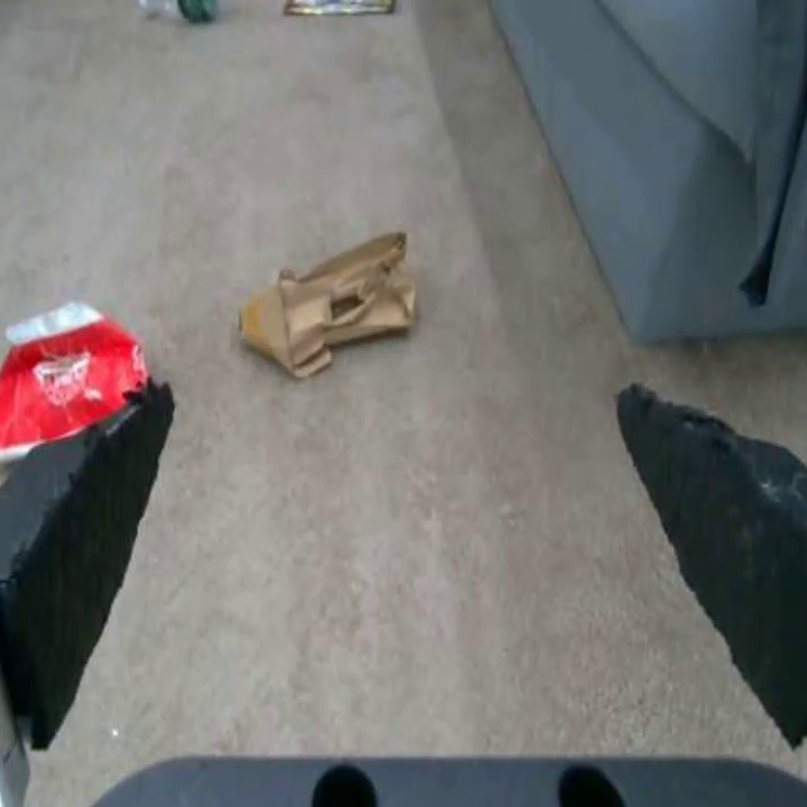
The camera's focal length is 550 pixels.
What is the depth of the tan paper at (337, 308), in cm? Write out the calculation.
Actual span ≈ 17.1 cm
Edges: (243, 342), (412, 282)
Span in the image = √((412 - 243)² + (342 - 282)²) = 179 px
Depth = focal length · actual span / span in the image = 550 · 17.1 / 179 = 52.5 cm
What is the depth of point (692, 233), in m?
0.43
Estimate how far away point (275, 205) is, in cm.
68.2
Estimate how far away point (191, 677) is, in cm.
39.0
